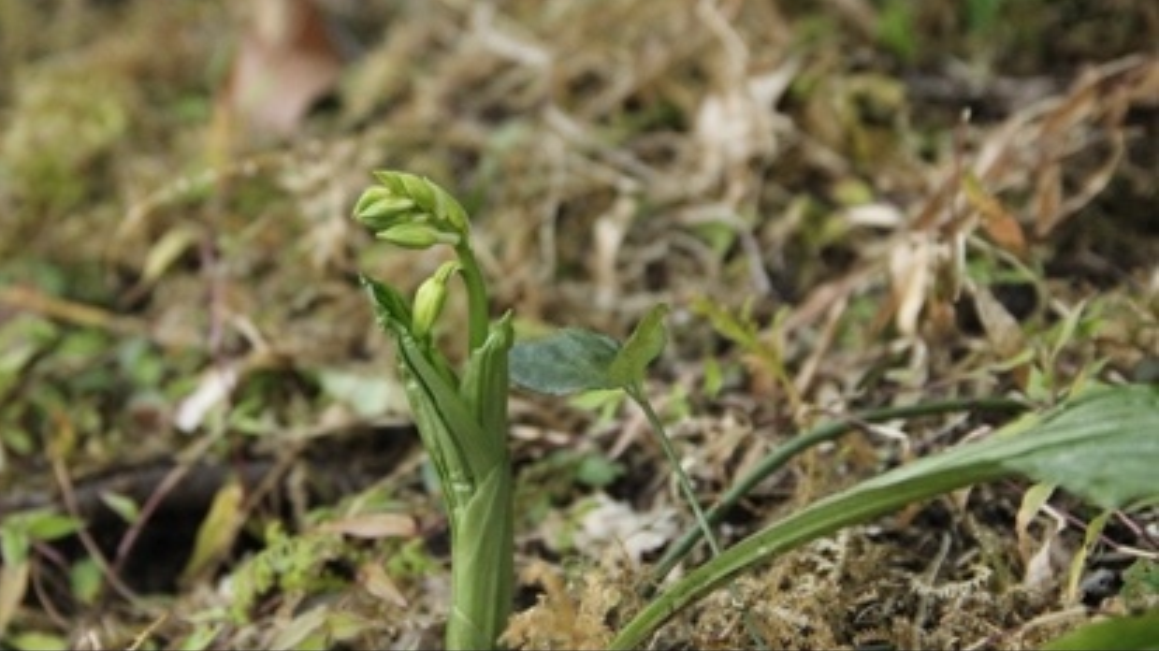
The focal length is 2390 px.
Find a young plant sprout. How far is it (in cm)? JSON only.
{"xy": [450, 397], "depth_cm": 57.4}
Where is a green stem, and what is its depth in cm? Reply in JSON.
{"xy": [674, 467], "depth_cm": 59.0}
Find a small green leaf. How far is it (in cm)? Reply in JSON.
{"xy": [565, 363], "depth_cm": 58.9}
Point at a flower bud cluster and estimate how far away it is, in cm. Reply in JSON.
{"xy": [411, 211], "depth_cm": 57.8}
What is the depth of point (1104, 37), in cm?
82.8
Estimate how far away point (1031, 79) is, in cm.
82.0
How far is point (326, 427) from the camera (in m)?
0.72
